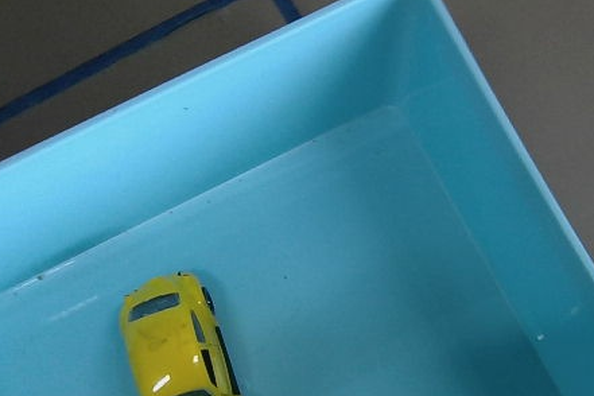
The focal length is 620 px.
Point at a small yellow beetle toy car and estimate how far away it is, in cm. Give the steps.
Location: (173, 336)
Opposite edges: (139, 389), (230, 359)
Size in the image = √((230 - 139)² + (389 - 359)²) = 96 px
Physical size ≈ 4.9 cm
Depth = focal length · physical size / size in the image = 620 · 4.9 / 96 = 31.6 cm
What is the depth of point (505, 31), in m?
0.40
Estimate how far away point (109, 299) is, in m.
0.38
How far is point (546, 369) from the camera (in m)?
0.36
